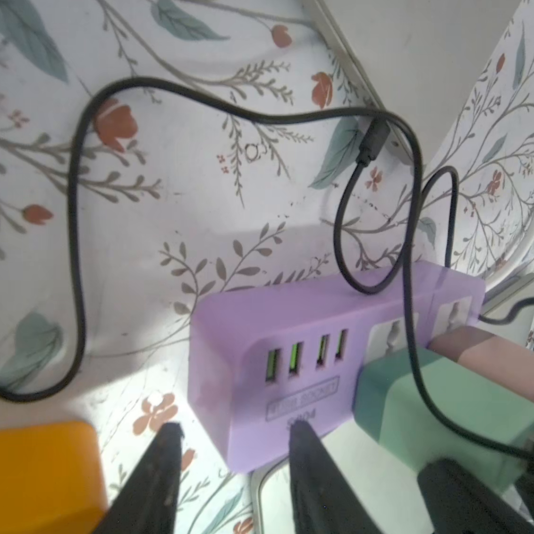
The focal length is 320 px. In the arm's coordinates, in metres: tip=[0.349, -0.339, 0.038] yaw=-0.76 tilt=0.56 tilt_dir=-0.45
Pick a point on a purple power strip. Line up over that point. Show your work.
Purple power strip: pixel (247, 394)
Spot straight below the gripper: (235, 425)
Error right in the picture ≈ 0.004 m
Error up in the picture ≈ 0.008 m
Picture right, in the arm's axes = (cos(yaw), sin(yaw)) = (cos(-0.76), sin(-0.76)) = (0.725, -0.689)
Picture up, in the arm's axes = (-sin(yaw), cos(yaw)) = (0.689, 0.725)
Move = error right · picture right + error up · picture up = 0.004 · (0.725, -0.689) + 0.008 · (0.689, 0.725) = (0.008, 0.003) m
Target = tip + move = (0.349, -0.339) + (0.008, 0.003) = (0.357, -0.336) m
Distance to move = √(0.008² + 0.003²) = 0.009 m
Lined up already (within 0.02 m)? 0.009 < 0.02, so yes
